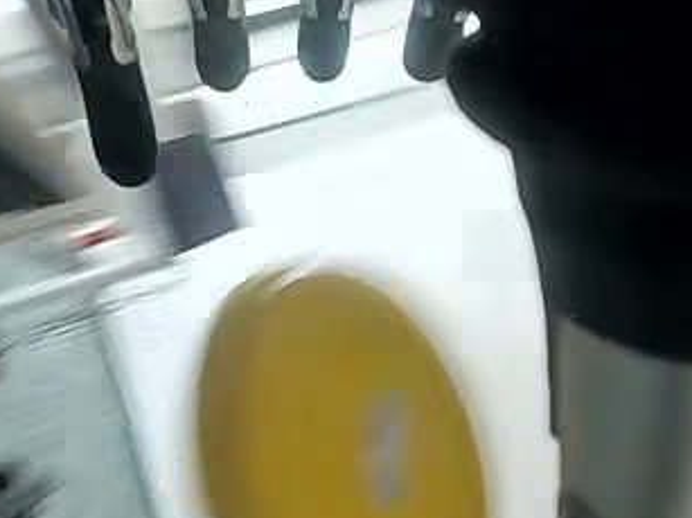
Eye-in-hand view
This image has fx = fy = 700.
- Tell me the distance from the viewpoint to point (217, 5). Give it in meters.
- Around 0.182 meters
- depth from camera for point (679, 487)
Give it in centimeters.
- Around 10.9 centimeters
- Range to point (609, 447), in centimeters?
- Around 11.2 centimeters
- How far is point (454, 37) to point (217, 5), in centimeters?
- Around 6.4 centimeters
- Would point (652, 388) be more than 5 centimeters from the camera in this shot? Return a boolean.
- True
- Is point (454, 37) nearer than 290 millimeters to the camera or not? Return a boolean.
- True
